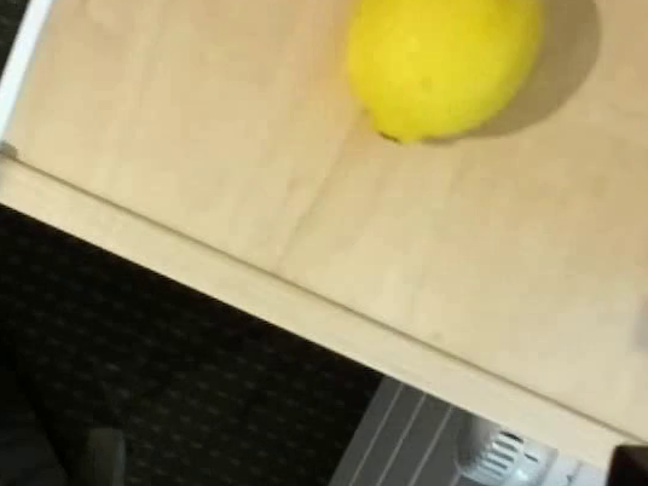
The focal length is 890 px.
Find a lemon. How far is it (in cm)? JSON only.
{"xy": [441, 34], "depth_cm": 31.4}
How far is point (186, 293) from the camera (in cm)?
113.1
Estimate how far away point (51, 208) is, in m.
0.38
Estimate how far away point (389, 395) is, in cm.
92.6
